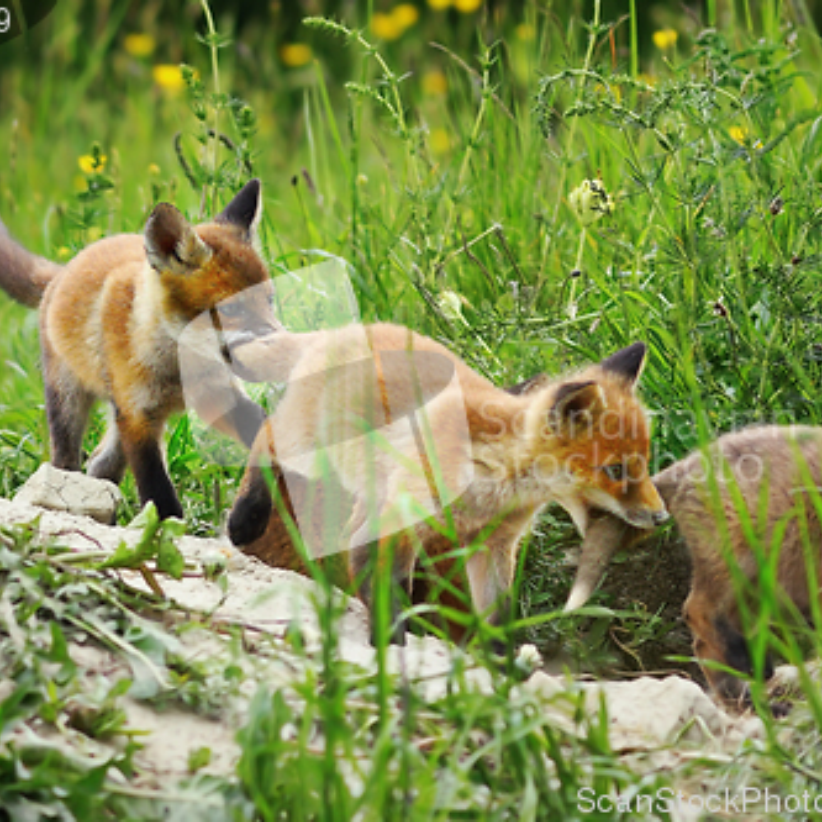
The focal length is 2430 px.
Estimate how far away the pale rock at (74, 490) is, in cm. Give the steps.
Endpoints: (26, 480), (119, 504)
True span ≈ 32.1 cm
Span in pixels = √((119 - 26)² + (504 - 480)²) = 96 px
Depth = focal length · true span / span in pixels = 2430 · 32.1 / 96 = 812.5 cm
